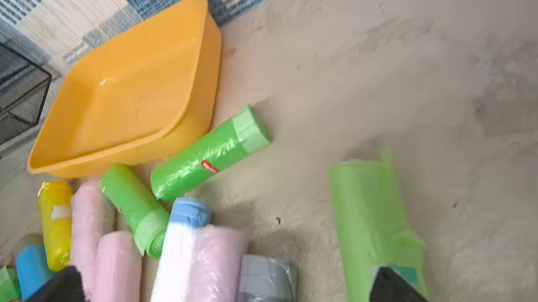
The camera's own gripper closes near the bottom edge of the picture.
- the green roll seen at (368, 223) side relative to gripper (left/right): Right
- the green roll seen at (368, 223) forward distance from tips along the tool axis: 0.093 m
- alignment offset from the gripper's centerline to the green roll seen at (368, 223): Right: 0.097 m, down: 0.065 m
